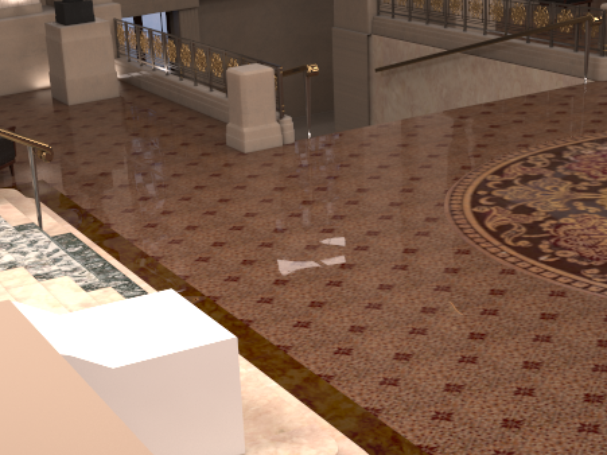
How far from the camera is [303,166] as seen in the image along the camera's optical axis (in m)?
11.9

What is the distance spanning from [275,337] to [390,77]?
11090 mm

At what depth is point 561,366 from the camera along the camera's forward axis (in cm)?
729

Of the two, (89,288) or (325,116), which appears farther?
(325,116)

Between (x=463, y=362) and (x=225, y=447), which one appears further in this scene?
(x=463, y=362)

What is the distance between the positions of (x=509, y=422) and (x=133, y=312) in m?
2.17

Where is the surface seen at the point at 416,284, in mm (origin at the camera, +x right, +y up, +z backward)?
(809, -420, -8702)

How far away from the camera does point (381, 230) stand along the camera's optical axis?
9886 mm

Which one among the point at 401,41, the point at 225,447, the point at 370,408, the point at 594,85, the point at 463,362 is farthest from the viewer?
the point at 401,41

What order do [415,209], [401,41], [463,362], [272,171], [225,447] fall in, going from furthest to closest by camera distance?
1. [401,41]
2. [272,171]
3. [415,209]
4. [463,362]
5. [225,447]

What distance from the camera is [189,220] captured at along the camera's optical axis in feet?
34.3

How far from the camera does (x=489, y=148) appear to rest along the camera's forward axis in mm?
12110

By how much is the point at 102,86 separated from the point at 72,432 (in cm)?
1125

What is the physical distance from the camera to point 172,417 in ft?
19.1

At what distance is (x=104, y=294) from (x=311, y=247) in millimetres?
2168

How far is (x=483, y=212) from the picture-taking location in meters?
10.2

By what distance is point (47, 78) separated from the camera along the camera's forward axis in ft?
53.9

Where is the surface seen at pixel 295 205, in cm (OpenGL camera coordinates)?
(-8, 19, -1069)

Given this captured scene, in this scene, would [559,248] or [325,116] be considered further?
[325,116]

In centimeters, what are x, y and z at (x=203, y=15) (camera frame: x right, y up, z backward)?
(-210, 436, -2531)

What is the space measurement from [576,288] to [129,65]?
922 centimetres

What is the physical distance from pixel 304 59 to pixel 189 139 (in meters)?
13.9

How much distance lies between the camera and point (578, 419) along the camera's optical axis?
262 inches
